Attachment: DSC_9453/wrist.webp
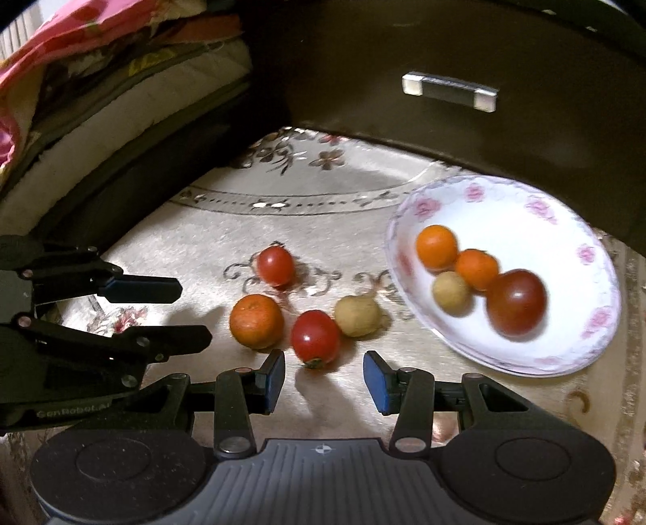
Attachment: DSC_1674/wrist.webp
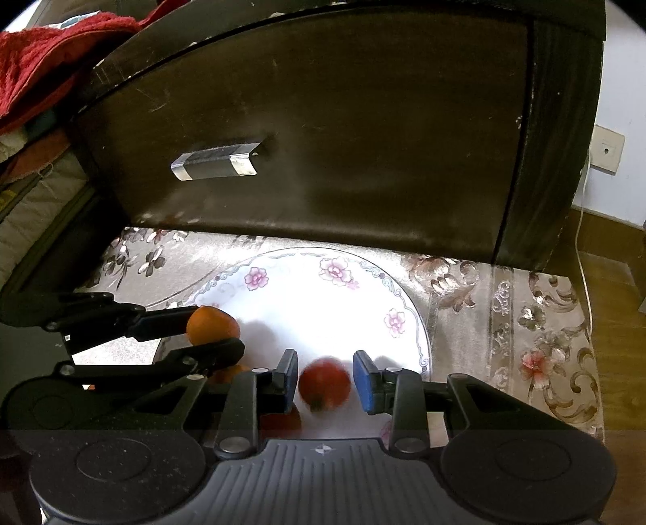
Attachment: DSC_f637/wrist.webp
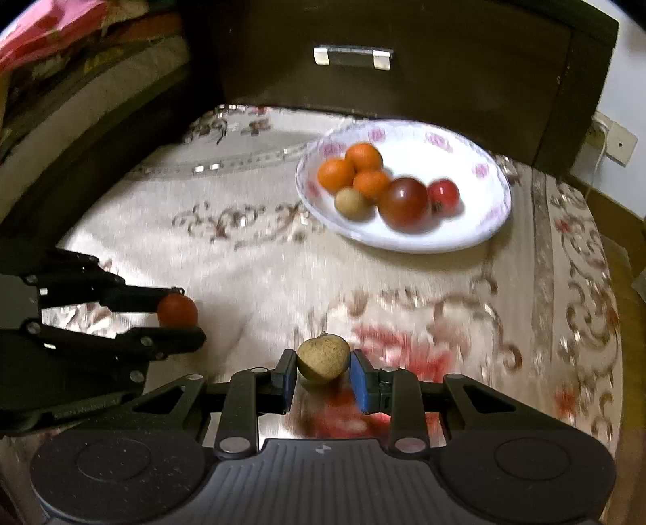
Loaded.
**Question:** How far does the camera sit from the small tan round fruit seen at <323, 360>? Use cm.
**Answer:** About 13 cm.

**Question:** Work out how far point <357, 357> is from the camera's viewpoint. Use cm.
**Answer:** About 12 cm.

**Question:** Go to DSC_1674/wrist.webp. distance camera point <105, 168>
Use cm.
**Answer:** About 28 cm.

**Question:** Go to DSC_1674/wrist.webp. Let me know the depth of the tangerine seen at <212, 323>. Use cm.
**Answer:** About 17 cm.

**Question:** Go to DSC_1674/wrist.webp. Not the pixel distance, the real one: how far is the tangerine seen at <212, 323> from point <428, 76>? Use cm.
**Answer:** About 19 cm.

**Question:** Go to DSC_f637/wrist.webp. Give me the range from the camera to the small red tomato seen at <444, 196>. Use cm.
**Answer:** About 21 cm.

